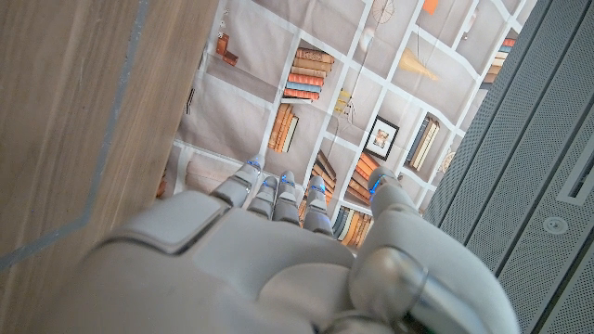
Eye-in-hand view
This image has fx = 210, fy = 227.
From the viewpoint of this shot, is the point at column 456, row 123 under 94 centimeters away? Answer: Yes.
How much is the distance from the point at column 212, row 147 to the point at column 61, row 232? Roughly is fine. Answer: 33 centimeters.
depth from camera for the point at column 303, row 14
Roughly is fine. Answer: 52 centimeters.
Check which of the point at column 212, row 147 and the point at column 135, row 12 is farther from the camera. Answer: The point at column 212, row 147.
